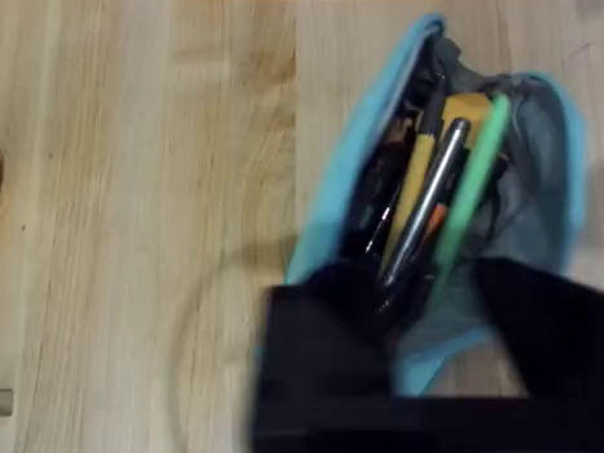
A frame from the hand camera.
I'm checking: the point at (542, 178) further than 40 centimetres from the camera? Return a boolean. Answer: false
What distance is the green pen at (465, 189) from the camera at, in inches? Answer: I'd estimate 9.5 inches.
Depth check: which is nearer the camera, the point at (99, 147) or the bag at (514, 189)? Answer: It's the bag at (514, 189).
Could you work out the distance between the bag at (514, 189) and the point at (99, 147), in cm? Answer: I'd say 26.9 centimetres.
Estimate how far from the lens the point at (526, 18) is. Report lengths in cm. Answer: Depth: 29.3 centimetres.
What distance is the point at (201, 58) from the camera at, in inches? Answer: Maybe 13.0 inches.
